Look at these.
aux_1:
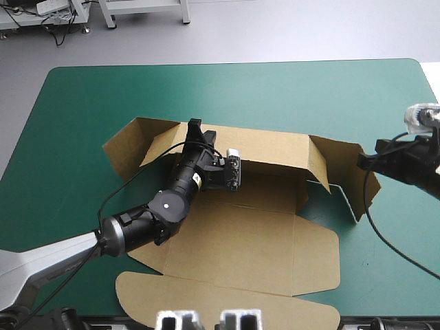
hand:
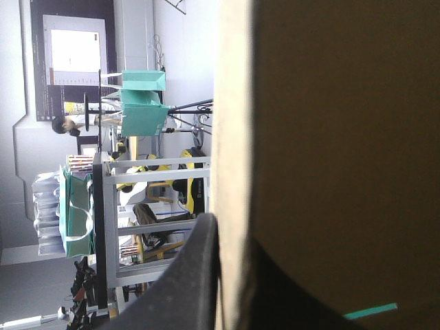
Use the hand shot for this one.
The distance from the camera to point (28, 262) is 5.31m.
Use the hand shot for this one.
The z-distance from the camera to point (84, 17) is 5.59m.
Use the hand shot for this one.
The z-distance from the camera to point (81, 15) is 5.58m.
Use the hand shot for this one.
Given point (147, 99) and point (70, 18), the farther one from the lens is point (70, 18).
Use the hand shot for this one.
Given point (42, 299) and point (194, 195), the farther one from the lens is point (42, 299).
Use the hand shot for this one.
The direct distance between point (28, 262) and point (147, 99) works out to 3.95m.
